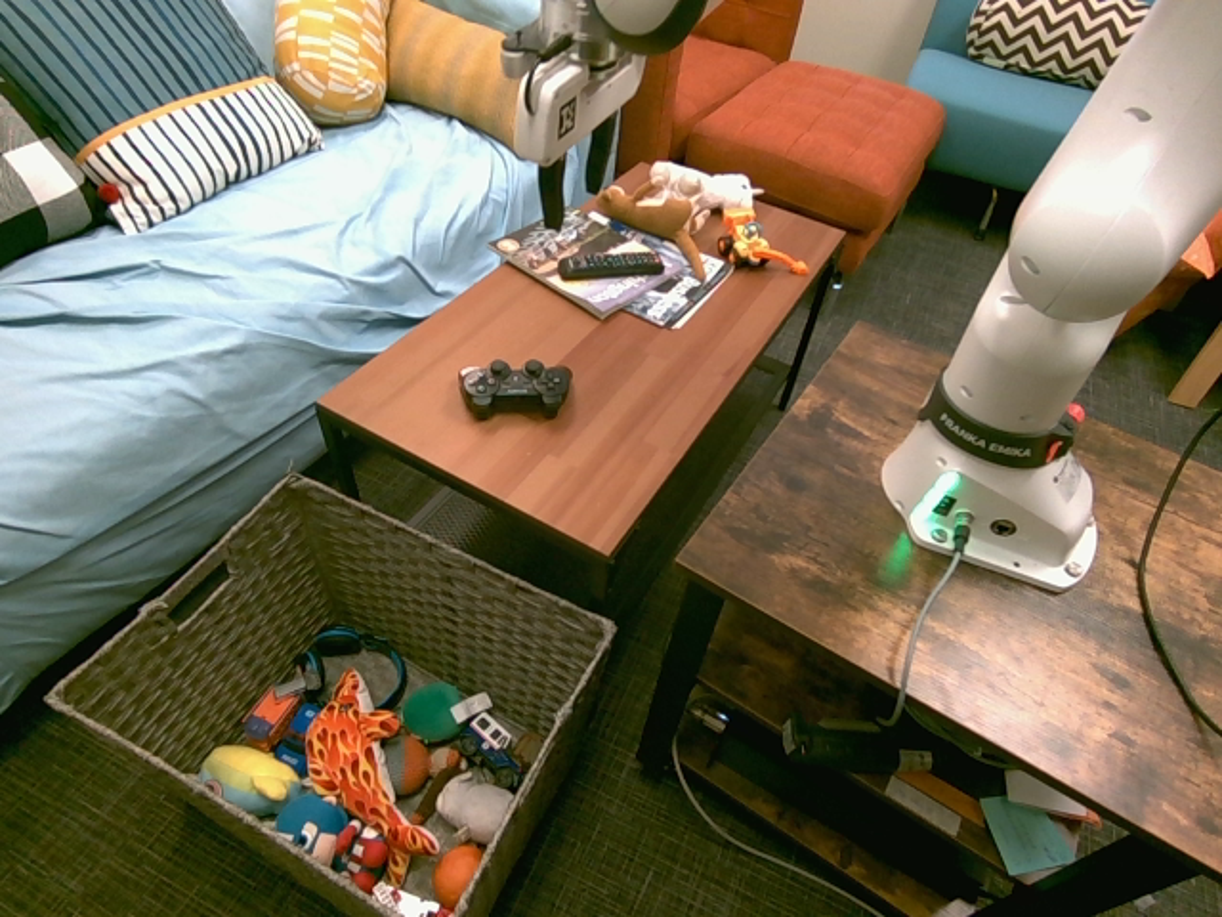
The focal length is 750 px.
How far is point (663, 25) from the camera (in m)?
0.54
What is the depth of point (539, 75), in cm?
64.2
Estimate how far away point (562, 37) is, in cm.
65.6
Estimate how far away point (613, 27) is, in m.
0.55
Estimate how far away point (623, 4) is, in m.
0.53
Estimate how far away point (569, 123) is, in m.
0.70
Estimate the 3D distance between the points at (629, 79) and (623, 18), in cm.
24.4
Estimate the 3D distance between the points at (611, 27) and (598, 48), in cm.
12.2
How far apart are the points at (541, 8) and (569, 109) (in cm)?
8.4
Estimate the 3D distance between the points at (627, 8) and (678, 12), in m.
0.04
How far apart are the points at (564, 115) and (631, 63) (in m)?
0.13
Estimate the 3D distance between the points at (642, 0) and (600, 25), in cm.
4.3
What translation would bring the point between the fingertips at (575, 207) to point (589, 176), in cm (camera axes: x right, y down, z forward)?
1.4, -3.9, 1.4
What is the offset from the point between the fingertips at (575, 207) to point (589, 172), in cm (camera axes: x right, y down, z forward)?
1.4, -4.2, 1.0
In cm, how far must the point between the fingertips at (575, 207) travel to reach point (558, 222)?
4.9
